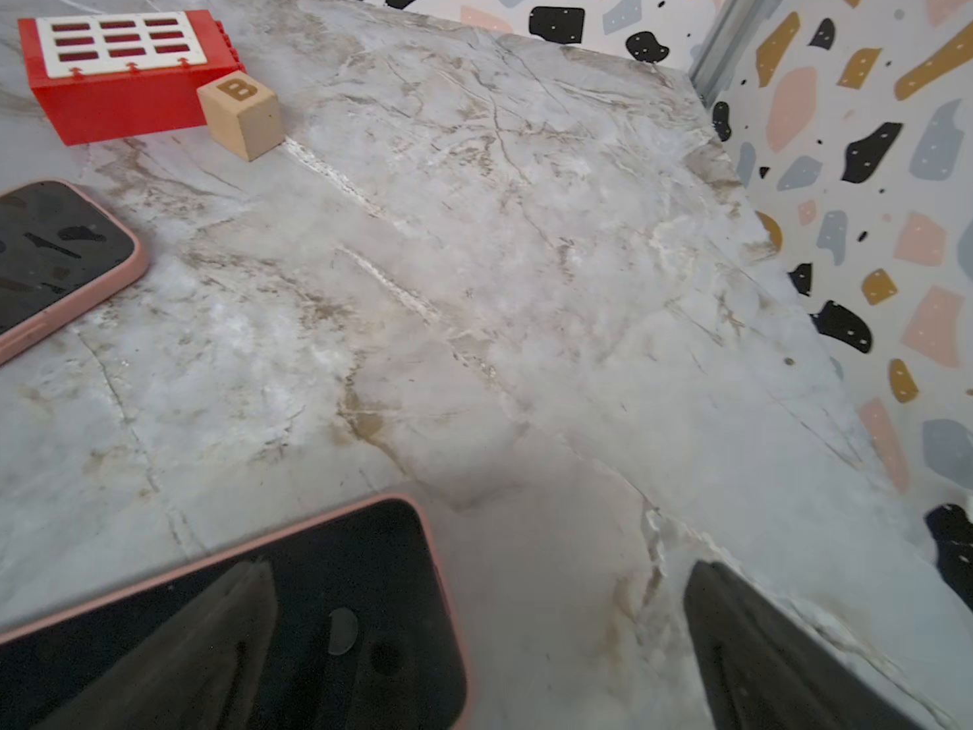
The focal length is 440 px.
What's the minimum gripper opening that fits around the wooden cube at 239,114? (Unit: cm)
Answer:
Roughly 4.4 centimeters.
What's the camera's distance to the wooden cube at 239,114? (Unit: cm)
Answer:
The wooden cube at 239,114 sits about 24.0 centimeters away.
